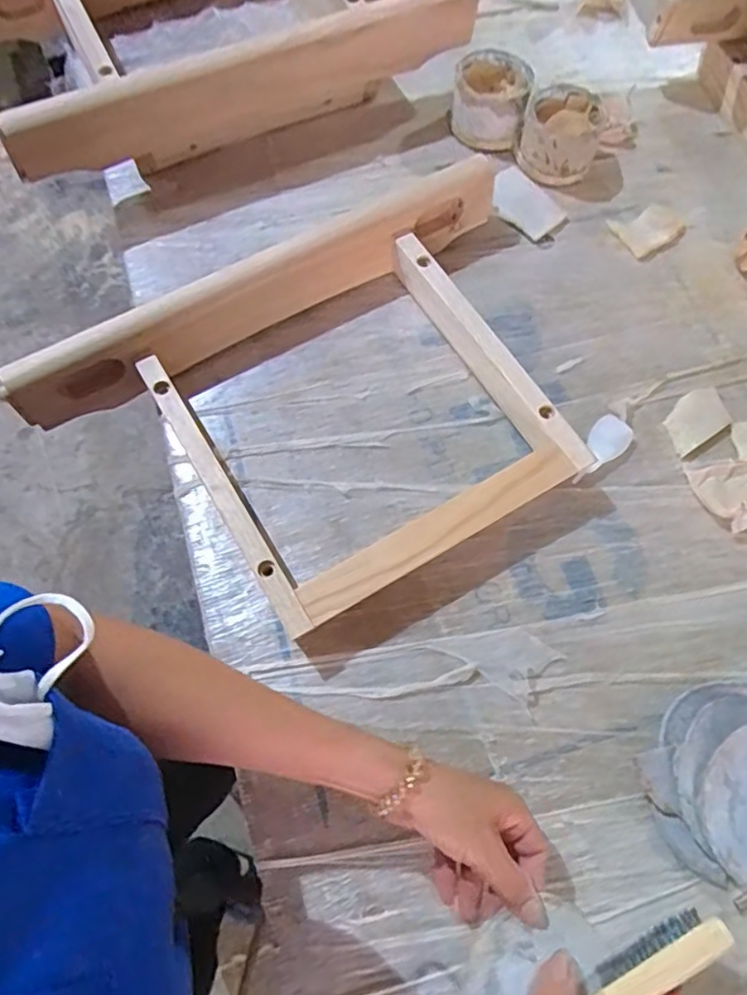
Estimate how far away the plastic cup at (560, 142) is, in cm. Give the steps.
Edges: (560, 84), (560, 187)
Actual size ≈ 11.4 cm
Apparent size = 187 - 84 = 103 px
Focal length ≈ 630 px
Depth = focal length * actual size / apparent size = 630 * 11.4 / 103 = 69.7 cm
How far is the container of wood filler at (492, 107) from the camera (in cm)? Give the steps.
Edges: (492, 49), (492, 153)
Actual size ≈ 11.8 cm
Apparent size = 153 - 49 = 104 px
Depth = focal length * actual size / apparent size = 630 * 11.8 / 104 = 71.5 cm
